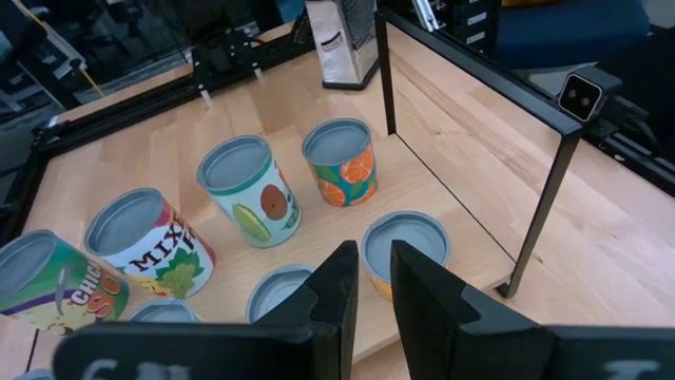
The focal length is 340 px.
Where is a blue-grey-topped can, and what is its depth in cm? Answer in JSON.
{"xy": [239, 175], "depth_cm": 27.8}
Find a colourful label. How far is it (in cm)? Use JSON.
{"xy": [348, 179], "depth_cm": 30.6}
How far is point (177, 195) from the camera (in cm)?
46.9
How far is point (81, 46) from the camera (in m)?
2.671
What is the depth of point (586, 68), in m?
0.377
